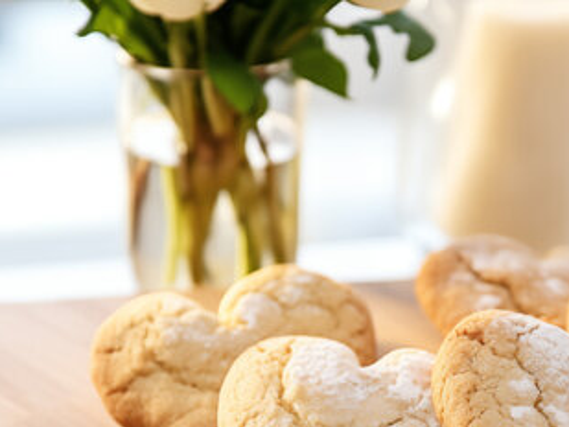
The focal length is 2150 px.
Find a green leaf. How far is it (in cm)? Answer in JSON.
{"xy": [232, 80], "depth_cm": 107.3}
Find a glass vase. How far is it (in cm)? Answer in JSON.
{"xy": [207, 177], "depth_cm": 113.2}
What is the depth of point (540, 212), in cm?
122.2
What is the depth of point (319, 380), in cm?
93.7
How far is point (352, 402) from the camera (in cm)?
93.3
